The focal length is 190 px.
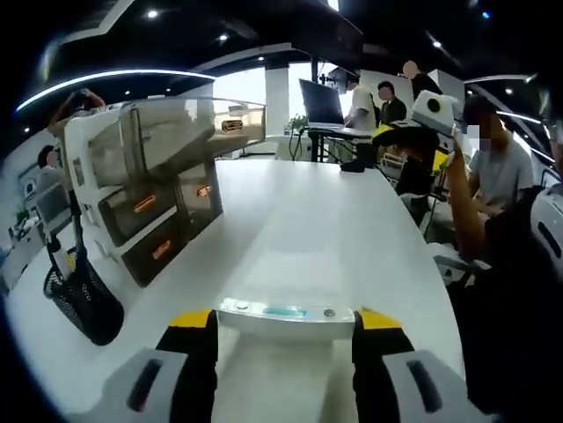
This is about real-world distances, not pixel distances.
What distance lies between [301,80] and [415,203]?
827mm

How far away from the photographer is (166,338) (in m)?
0.064

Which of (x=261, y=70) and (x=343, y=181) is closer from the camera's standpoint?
(x=343, y=181)

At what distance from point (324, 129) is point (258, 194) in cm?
44.3

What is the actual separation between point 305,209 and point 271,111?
15.505 feet

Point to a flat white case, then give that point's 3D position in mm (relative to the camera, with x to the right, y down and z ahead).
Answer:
[286,311], at (1, 54, 105)

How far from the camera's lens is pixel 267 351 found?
0.140 metres

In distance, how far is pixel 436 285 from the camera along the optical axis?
18.0 cm

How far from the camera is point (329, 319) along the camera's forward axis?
96 millimetres

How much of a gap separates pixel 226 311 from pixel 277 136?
2.230m

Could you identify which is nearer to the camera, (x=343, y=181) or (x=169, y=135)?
(x=169, y=135)

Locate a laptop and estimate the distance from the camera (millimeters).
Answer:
[318, 106], 728 millimeters

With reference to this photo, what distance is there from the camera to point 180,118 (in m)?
0.107

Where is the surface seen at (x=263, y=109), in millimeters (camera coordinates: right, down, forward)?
(-30, -160, 224)

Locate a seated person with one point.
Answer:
(496, 167)

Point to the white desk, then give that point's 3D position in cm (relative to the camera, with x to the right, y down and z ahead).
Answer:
(318, 228), at (5.6, 0.8, 30.9)

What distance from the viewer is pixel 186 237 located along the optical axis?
266mm

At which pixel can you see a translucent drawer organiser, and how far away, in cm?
(149, 194), 18.5 cm

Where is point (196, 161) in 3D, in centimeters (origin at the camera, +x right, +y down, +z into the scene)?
(-7.2, -5.1, 13.4)

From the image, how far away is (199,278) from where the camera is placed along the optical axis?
0.709 ft

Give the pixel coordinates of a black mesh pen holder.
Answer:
[84, 300]

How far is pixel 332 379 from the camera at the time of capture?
112 millimetres

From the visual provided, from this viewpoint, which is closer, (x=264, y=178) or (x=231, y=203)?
(x=231, y=203)
